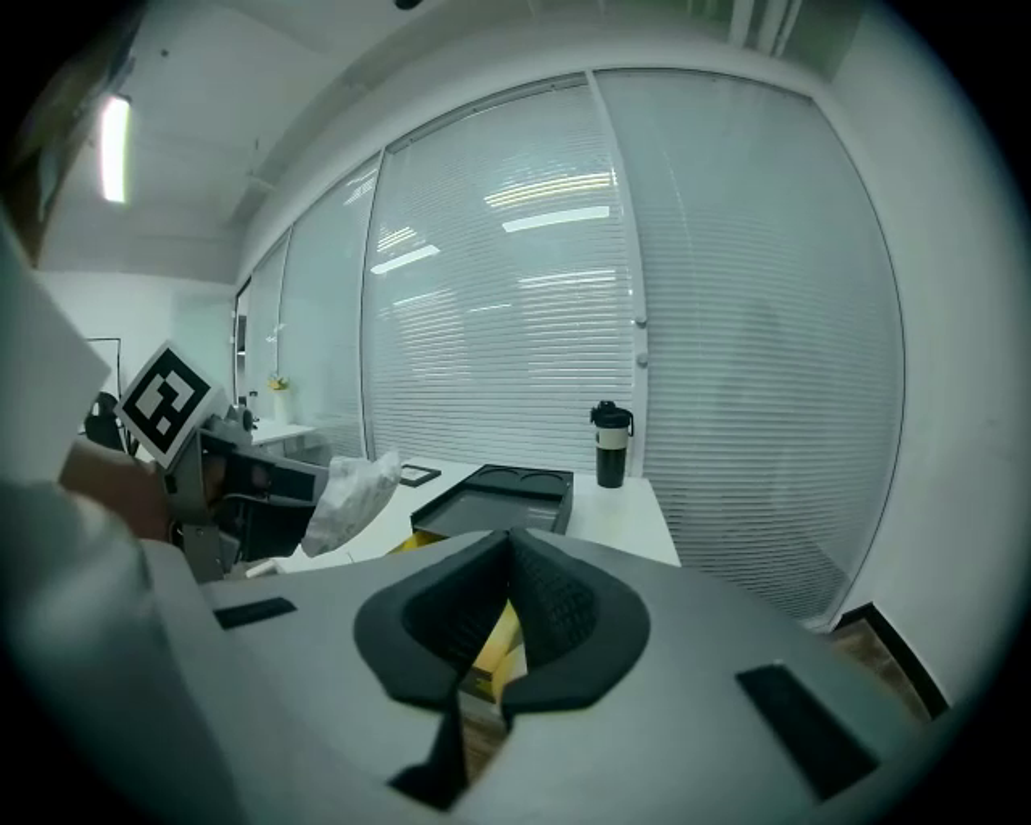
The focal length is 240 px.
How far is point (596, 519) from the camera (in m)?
0.422
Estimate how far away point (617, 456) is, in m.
0.548
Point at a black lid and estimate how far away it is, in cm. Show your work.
Location: (609, 416)
Edges: (590, 414), (632, 414)
Span in pixels = 632 - 590 = 42 px
Actual span ~ 9.9 cm
Distance from the camera = focal length * actual span / span in pixels = 240 * 9.9 / 42 = 56.6 cm
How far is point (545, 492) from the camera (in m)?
0.396
